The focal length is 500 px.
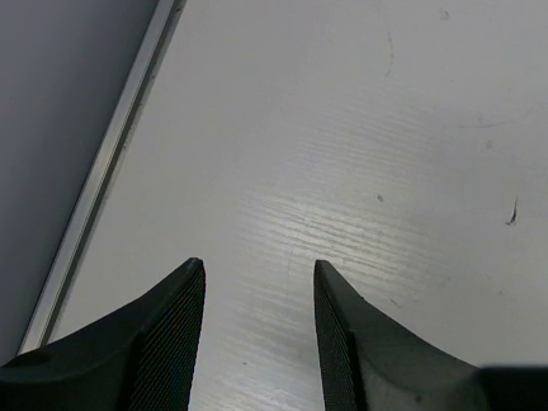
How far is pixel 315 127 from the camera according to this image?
0.931 feet

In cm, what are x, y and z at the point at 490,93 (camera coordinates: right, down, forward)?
(12.0, -6.2, 27.3)

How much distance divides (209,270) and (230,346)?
4.3 centimetres

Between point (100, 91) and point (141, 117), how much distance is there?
35 millimetres

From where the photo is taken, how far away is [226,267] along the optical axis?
0.275 metres

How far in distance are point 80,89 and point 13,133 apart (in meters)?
0.053

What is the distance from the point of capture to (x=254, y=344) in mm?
264

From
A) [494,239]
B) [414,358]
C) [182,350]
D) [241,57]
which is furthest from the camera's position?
[241,57]

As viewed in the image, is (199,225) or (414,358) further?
(199,225)

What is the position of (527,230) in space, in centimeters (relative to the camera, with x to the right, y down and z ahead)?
(13.1, 1.3, 25.5)

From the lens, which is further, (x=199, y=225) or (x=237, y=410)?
(x=199, y=225)

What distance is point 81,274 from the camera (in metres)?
0.287

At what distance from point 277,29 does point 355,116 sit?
74 millimetres

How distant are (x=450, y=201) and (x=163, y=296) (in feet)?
0.642

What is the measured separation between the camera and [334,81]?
0.288m

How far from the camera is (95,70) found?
0.306 meters

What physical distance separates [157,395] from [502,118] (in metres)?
0.244

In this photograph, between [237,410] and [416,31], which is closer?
[237,410]

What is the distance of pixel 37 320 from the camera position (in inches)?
11.48

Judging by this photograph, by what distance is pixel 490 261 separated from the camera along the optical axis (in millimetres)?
254

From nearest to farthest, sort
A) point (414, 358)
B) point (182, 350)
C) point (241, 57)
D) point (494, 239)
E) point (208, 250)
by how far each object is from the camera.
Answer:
point (414, 358) < point (182, 350) < point (494, 239) < point (208, 250) < point (241, 57)

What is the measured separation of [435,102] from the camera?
10.88 inches

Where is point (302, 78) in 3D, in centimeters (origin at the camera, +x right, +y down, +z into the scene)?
(1.7, -7.5, 29.1)
